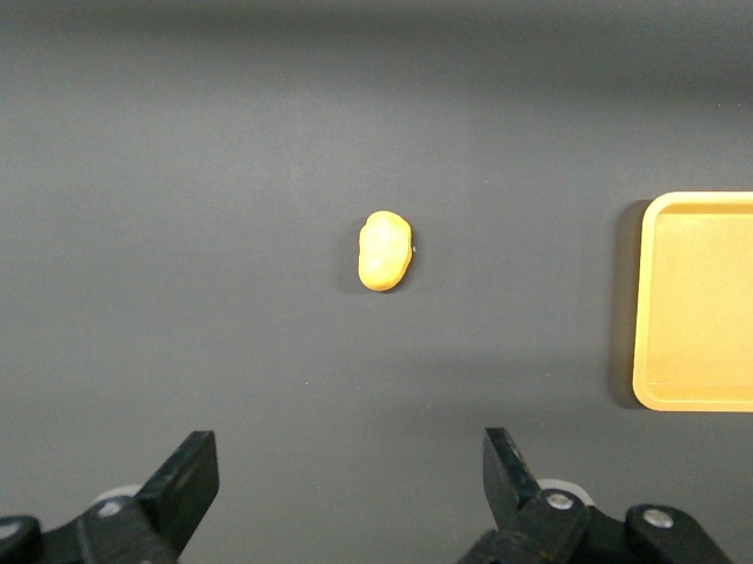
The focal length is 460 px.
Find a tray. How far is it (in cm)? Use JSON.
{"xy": [694, 320], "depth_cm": 55.8}
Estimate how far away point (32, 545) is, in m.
0.096
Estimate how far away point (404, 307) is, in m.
0.574
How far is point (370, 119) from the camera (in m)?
0.554
